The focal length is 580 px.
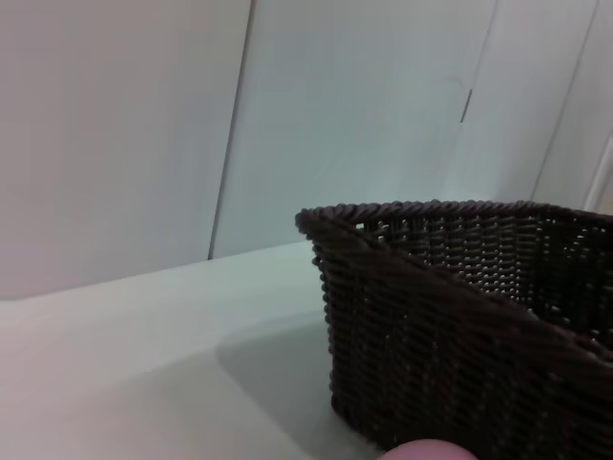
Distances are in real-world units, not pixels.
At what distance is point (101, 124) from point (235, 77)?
0.14m

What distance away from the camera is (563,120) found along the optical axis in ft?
3.60

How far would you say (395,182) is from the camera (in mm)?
819

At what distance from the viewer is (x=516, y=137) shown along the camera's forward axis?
3.323 ft

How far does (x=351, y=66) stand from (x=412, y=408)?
16.20 inches

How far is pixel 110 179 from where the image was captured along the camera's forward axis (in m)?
0.51

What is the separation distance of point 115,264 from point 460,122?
0.55 m

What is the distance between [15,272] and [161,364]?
14.9 centimetres

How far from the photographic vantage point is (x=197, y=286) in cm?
59.1

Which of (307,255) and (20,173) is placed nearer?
(20,173)

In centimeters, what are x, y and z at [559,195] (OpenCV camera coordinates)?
(53.6, -7.8, 121.5)

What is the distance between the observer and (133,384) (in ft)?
1.39

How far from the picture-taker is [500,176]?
103.4cm

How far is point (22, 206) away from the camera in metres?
0.47

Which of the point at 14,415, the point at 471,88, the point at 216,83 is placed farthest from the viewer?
the point at 471,88

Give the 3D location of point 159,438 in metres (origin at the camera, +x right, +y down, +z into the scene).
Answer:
(-0.091, 0.133, 0.380)

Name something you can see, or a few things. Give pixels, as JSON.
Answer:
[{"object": "peach", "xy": [427, 450]}]
